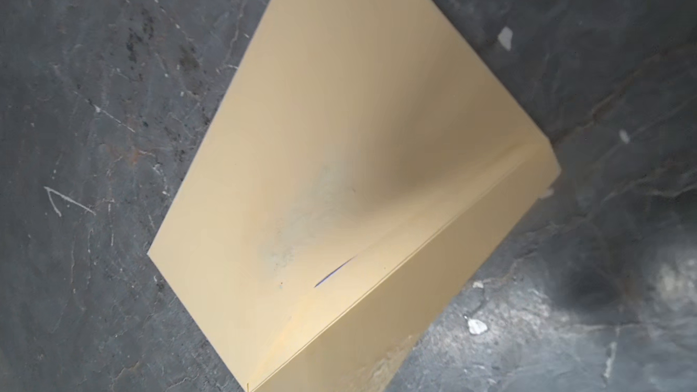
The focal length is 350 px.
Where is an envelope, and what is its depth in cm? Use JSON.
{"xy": [371, 166], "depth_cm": 14.2}
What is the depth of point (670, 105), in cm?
9.6
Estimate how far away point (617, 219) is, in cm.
10.9
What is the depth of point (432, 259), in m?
0.141
